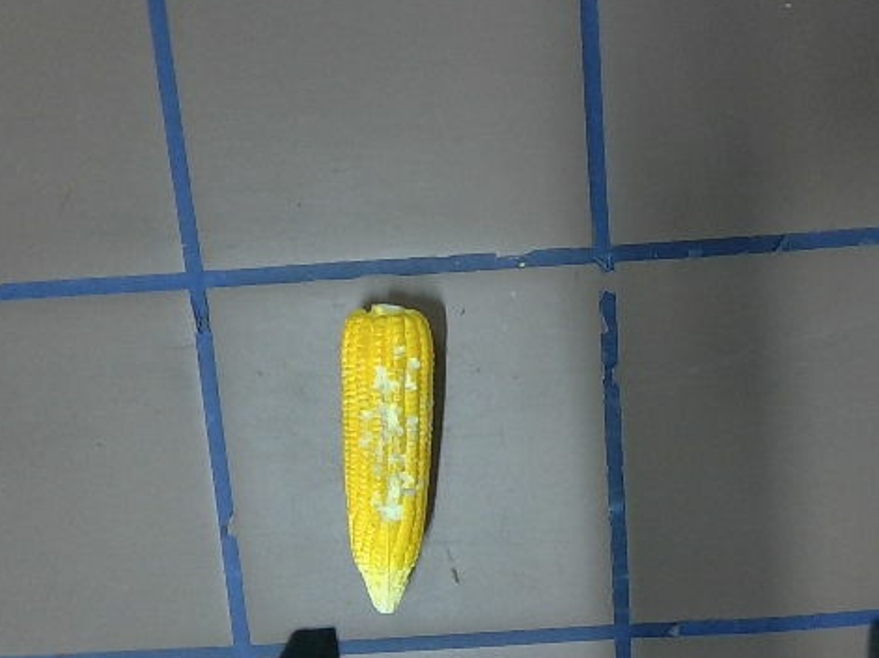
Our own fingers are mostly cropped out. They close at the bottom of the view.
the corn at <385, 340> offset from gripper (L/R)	4 in left
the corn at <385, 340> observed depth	18 in
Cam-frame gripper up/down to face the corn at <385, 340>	up
